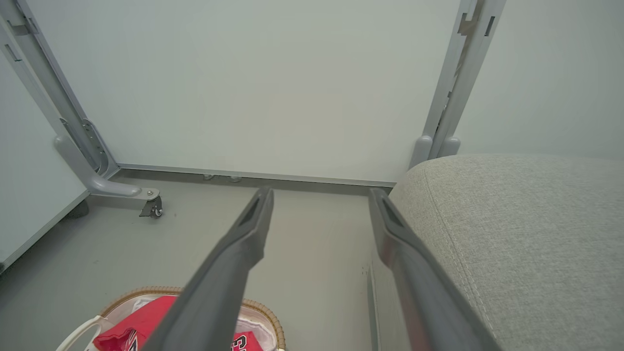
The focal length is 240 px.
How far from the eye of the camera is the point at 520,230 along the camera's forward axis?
0.738 feet

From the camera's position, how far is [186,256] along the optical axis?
635 mm

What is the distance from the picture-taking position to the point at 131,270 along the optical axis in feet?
1.970

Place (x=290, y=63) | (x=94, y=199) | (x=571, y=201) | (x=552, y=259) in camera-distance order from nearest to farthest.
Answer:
(x=552, y=259) < (x=571, y=201) < (x=290, y=63) < (x=94, y=199)

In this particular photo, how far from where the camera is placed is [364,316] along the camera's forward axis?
1.689 ft

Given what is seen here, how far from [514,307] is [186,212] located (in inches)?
31.61

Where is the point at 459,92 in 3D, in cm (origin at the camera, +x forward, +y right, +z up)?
(53.4, 33.1, 22.6)

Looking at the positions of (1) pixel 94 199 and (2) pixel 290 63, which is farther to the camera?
(1) pixel 94 199

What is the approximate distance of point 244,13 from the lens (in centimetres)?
49.3

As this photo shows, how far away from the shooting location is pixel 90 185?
69.0cm

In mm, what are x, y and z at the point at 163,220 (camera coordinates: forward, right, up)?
(732, -459, -85)

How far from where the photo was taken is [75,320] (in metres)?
0.503

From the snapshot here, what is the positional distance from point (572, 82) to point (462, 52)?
25.7 cm

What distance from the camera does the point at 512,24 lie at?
44.4cm

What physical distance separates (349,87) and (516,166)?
382 mm

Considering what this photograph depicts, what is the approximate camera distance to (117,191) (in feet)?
2.292

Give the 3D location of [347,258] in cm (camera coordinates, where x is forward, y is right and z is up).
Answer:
(62.6, 9.1, -17.0)

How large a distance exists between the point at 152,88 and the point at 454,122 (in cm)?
77.7

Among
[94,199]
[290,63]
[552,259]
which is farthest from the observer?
[94,199]

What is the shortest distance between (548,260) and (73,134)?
1075 millimetres

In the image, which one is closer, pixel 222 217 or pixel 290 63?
pixel 290 63

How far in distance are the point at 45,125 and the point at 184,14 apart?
1.518ft
